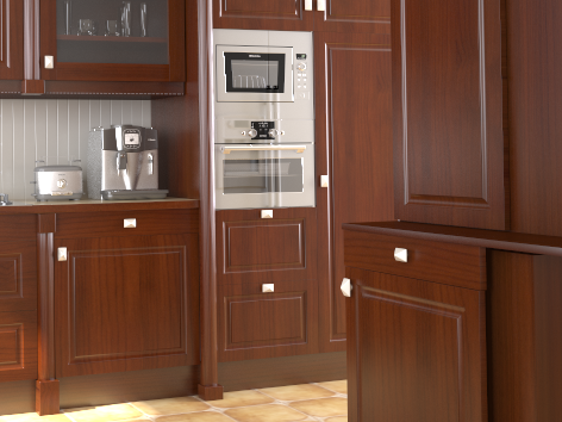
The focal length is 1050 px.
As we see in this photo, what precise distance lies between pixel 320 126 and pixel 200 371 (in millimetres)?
1166

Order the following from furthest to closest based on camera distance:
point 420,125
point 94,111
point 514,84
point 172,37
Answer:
point 94,111 → point 172,37 → point 420,125 → point 514,84

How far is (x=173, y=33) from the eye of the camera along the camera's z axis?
4.41m

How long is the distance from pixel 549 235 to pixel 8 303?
223cm

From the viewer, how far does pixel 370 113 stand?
4.74 meters

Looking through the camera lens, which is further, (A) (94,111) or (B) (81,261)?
(A) (94,111)

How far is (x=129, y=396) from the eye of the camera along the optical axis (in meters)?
4.30

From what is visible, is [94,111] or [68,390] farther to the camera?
[94,111]

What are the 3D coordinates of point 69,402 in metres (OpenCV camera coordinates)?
(-0.84, 0.76, 4.19)

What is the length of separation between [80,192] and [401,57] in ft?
5.88

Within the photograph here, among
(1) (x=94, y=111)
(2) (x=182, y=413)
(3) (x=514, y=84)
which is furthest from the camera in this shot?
(1) (x=94, y=111)

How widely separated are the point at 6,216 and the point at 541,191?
218cm

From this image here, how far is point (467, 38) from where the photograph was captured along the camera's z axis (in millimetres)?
2823

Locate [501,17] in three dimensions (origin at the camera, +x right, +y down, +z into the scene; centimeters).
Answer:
(56, -49, 270)

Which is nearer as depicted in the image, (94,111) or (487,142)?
(487,142)

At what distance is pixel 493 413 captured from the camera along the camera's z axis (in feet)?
8.67

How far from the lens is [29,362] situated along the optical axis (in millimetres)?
4081

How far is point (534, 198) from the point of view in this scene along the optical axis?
8.72 ft

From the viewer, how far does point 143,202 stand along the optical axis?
4222 millimetres

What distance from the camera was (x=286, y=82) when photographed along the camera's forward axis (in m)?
4.55

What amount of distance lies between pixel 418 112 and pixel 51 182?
1864 mm

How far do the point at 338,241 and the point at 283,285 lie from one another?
32 cm

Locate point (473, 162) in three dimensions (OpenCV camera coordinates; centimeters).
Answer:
(50, -13, 283)
